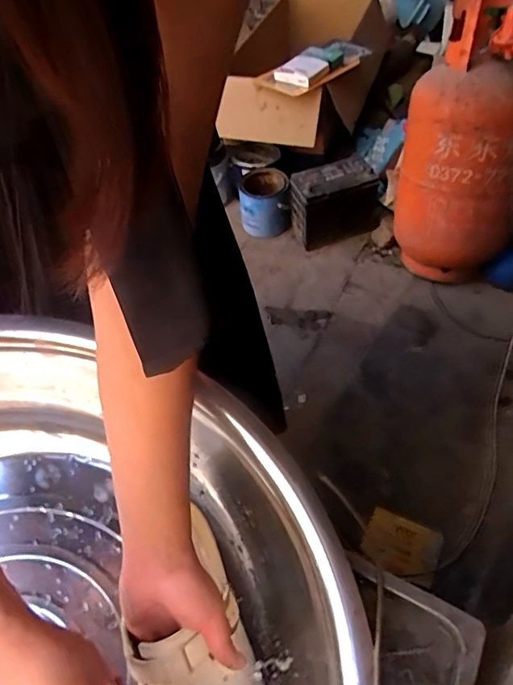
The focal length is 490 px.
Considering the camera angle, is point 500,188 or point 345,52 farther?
point 345,52

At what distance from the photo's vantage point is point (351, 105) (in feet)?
5.175

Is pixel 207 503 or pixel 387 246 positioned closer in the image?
pixel 207 503

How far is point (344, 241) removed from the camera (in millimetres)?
1519

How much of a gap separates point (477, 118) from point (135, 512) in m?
1.056

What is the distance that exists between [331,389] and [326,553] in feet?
2.710

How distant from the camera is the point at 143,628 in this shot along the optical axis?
42.1cm

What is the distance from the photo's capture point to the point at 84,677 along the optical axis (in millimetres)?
318

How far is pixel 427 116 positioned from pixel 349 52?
574mm

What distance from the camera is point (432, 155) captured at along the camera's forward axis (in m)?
1.137

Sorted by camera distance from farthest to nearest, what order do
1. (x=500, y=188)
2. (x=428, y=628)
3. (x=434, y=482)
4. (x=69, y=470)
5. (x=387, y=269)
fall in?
1. (x=387, y=269)
2. (x=500, y=188)
3. (x=434, y=482)
4. (x=69, y=470)
5. (x=428, y=628)

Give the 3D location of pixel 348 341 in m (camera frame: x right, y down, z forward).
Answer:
(0.243, -0.003, 1.310)

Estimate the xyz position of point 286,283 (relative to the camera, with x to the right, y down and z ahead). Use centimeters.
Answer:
(9.0, -17.5, 147.4)

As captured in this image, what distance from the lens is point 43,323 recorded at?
1.560 ft

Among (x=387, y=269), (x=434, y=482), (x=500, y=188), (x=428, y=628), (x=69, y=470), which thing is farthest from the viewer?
(x=387, y=269)

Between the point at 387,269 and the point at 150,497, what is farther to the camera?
the point at 387,269

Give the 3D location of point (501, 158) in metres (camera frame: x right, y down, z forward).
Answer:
(0.554, -0.415, 1.115)

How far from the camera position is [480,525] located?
97.7 centimetres

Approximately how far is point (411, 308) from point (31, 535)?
1.101 m

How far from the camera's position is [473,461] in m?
1.028

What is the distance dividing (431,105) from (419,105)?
0.053 meters

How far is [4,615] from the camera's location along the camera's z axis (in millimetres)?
301

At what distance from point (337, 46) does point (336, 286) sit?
0.795m
